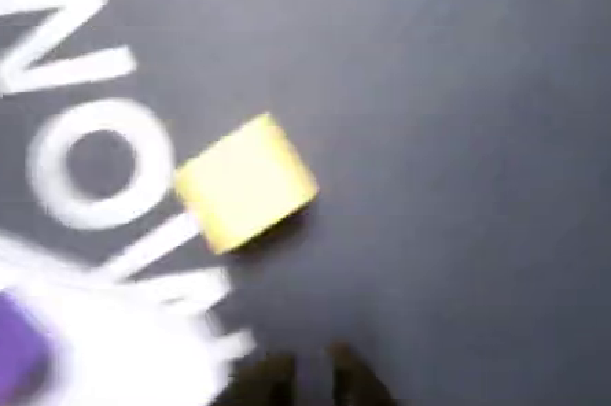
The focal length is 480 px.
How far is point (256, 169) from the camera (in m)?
0.129
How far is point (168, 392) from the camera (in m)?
0.157
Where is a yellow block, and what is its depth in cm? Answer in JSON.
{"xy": [249, 178], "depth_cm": 12.9}
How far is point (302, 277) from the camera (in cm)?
15.2
